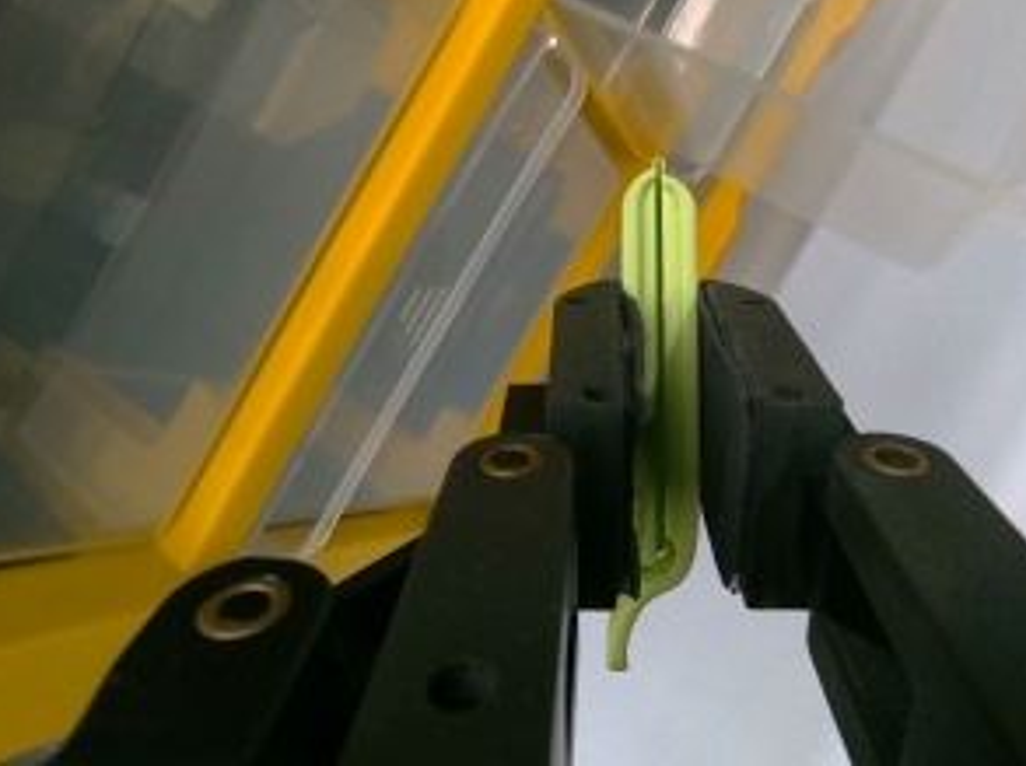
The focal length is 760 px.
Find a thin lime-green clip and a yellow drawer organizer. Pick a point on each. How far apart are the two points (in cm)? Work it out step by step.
Thin lime-green clip: pixel (663, 477), depth ≈ 9.8 cm
Yellow drawer organizer: pixel (260, 148), depth ≈ 12.7 cm
Difference in the image plane ≈ 8.3 cm
Depth difference = 12.7 - 9.8 = 2.9 cm
Total distance = √(difference in the image plane² + depth difference²) = √(8.3² + 2.9²) = 8.8 cm
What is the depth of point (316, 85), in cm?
12.9
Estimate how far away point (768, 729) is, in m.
0.303
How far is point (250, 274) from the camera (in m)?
0.131
